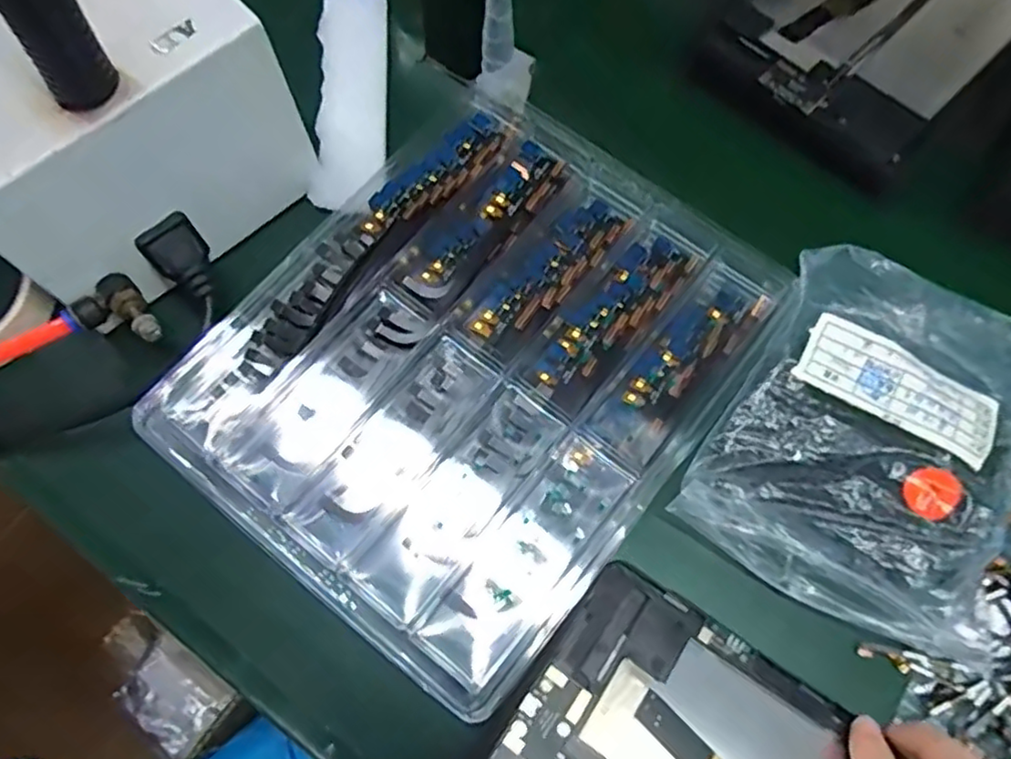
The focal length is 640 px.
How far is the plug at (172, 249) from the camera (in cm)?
32.9
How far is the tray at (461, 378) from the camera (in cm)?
32.3
